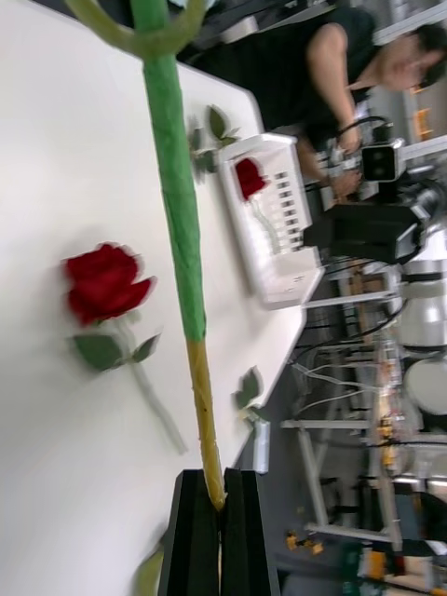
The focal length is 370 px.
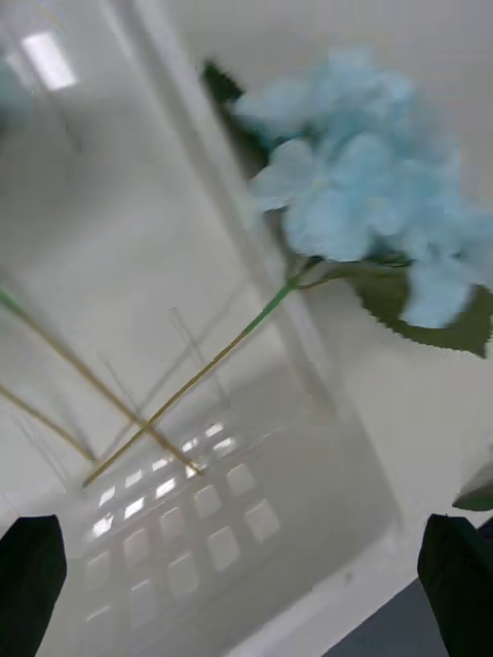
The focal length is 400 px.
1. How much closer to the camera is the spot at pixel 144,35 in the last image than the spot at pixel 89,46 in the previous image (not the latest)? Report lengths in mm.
278 mm
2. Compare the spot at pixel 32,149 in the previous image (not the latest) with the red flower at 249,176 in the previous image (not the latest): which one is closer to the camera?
the spot at pixel 32,149 in the previous image (not the latest)
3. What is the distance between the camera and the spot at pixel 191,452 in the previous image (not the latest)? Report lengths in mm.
about 557 mm
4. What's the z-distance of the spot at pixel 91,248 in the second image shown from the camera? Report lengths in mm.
about 230 mm
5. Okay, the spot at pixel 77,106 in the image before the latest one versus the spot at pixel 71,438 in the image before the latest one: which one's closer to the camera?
the spot at pixel 71,438 in the image before the latest one
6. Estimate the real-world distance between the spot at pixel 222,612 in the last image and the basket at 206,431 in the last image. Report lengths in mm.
about 106 mm
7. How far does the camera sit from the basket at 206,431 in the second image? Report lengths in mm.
about 270 mm
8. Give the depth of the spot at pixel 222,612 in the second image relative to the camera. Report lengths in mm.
about 186 mm
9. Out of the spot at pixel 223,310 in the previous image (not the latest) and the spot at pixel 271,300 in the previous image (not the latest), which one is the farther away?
the spot at pixel 271,300 in the previous image (not the latest)
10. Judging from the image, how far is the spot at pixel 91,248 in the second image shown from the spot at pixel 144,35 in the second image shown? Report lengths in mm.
about 113 mm
